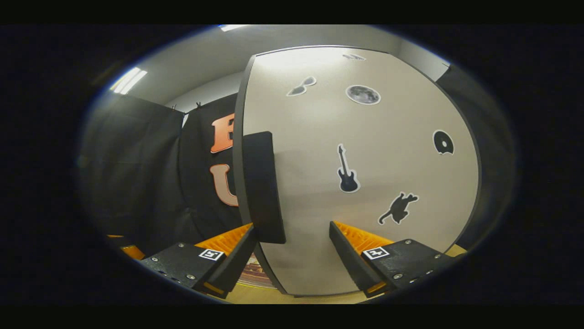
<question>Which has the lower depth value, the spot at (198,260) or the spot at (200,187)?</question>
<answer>the spot at (198,260)</answer>
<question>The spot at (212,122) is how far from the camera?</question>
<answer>90.8 cm</answer>
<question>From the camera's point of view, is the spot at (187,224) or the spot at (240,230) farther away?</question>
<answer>the spot at (187,224)</answer>
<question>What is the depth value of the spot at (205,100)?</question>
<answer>128.6 cm</answer>
